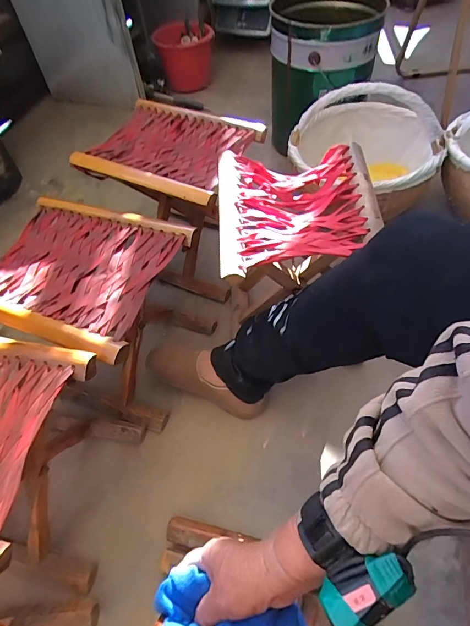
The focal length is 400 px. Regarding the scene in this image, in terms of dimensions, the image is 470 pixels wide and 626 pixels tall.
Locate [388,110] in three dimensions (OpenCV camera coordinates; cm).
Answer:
(38.6, -51.1, 100.6)

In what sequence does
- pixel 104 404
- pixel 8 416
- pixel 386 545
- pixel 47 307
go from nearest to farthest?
1. pixel 386 545
2. pixel 8 416
3. pixel 47 307
4. pixel 104 404

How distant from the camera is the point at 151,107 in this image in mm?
853

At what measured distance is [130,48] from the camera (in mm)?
1254

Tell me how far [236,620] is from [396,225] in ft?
1.401

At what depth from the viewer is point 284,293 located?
74.7cm

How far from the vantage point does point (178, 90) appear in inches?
55.51

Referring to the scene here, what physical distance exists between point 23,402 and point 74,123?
44.81 inches

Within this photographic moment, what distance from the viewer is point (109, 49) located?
1.244m

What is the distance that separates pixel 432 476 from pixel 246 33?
165.1 cm

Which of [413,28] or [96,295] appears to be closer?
[96,295]

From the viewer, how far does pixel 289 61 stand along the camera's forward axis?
0.976 metres

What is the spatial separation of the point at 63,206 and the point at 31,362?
1.065 feet

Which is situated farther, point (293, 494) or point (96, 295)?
point (293, 494)

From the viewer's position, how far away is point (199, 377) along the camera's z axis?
0.727m

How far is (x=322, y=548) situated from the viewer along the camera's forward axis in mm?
328

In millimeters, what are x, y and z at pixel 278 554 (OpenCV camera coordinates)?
(39, 215, 355)

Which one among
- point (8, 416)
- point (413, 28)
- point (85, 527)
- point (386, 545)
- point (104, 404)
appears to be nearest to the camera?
point (386, 545)

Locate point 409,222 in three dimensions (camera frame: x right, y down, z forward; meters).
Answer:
(0.191, -0.099, 0.438)

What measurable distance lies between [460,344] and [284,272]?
1.430 ft

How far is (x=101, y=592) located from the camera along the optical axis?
2.016 ft

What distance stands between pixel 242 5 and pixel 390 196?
1066 mm

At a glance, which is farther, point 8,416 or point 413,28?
point 413,28
